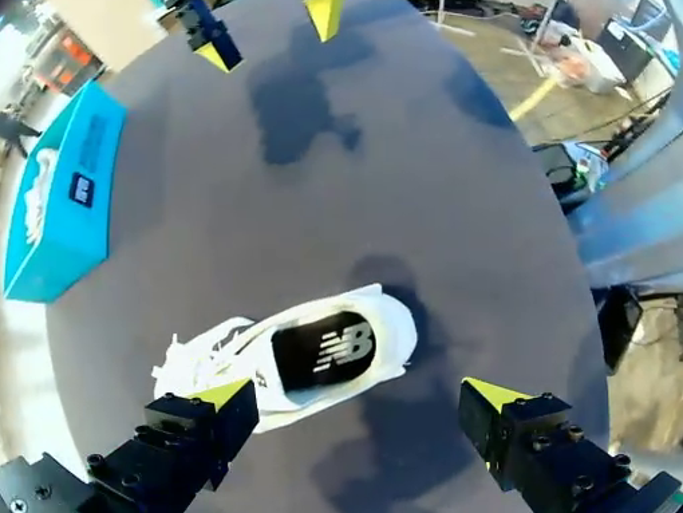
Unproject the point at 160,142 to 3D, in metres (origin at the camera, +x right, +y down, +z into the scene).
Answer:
(-0.311, -0.198, 0.383)

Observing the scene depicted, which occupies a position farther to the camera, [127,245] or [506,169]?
[127,245]

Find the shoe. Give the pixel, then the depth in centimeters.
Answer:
[296,355], 23.6 centimeters

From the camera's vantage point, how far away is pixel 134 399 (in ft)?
0.960

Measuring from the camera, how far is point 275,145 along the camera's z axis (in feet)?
1.111

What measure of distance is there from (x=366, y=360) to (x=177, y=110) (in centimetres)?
50.3

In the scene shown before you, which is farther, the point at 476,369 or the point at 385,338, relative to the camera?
the point at 476,369

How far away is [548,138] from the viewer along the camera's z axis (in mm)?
1095

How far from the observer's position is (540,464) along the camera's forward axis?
0.041 metres

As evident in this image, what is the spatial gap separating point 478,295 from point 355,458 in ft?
0.714

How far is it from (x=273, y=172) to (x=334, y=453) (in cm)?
32.9

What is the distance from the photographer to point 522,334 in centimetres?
24.8

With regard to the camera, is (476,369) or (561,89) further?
(561,89)

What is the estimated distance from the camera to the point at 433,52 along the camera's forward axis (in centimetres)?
34.8

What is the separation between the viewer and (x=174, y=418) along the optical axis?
6.0 centimetres

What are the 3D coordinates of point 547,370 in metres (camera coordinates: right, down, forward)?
(0.226, 0.123, 0.233)

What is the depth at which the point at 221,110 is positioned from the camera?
0.373 meters

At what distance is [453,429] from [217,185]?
40.1 cm
